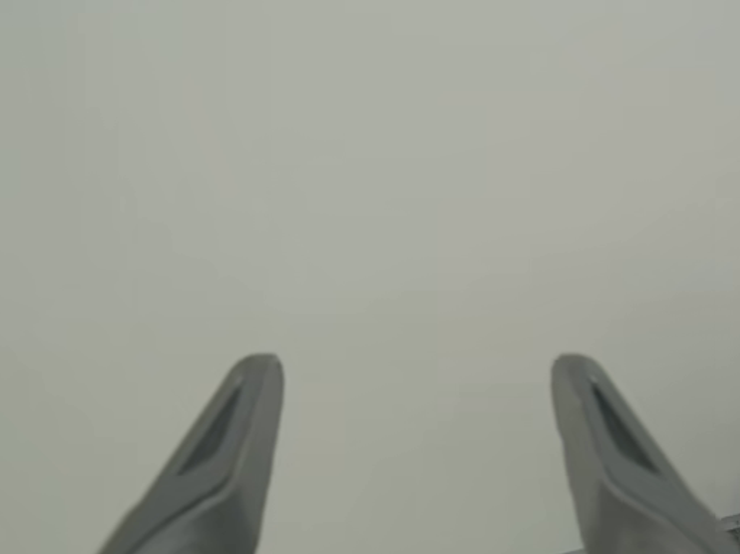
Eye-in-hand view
### Camera distance of the surface at (332, 321)?
Roughly 0.598 m.

### Tell me the distance from the viewpoint to the surface at (15, 240).
Looks like 0.534 m.

### Can you tell how far the surface at (598, 211) is from the camera?
Around 0.613 m.

### how far apart the surface at (435, 77) and the surface at (332, 321)
Straight line: 0.213 m.

### Guess how far the surface at (303, 453) is from the lens.
0.630 m.

### How much distance separates the camera from the surface at (109, 282)?
0.555 m.

### Tell me how far into the scene the surface at (435, 77) sits, measured from the camera.
Close to 0.552 m.

### the depth at the surface at (642, 22)?
It's about 0.568 m away.

